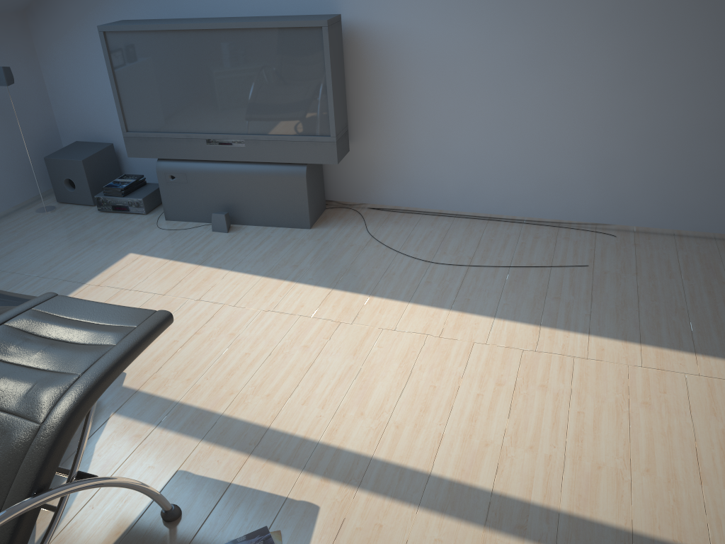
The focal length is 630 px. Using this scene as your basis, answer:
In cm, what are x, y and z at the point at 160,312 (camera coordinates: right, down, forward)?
(-76, 15, 237)

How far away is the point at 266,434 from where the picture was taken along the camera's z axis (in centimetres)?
276

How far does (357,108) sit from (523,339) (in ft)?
7.31

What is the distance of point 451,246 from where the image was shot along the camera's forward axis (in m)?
4.30

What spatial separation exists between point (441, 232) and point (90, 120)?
328cm

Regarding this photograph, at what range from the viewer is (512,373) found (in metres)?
3.04

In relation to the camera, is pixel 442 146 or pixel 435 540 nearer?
pixel 435 540

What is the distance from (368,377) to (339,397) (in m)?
0.20

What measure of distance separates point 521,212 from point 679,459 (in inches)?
93.3

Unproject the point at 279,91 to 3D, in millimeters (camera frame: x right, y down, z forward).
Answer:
(-568, -1230, 4287)

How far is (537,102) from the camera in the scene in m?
4.17

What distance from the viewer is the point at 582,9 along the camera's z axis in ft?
12.6

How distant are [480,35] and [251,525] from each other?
3.26 metres

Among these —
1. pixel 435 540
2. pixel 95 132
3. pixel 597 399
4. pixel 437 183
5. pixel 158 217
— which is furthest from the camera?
pixel 95 132

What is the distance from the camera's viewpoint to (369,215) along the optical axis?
4839 mm

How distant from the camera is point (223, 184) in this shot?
4690 mm

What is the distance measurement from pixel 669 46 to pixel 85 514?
3.94 m

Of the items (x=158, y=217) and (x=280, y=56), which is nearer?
(x=280, y=56)

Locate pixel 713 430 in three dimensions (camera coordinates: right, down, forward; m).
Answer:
(1.47, 0.67, 2.64)

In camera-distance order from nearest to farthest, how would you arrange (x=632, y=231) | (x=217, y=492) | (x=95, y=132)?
1. (x=217, y=492)
2. (x=632, y=231)
3. (x=95, y=132)

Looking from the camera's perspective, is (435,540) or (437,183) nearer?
(435,540)

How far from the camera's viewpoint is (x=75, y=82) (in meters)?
5.35

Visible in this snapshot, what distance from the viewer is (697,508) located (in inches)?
90.4
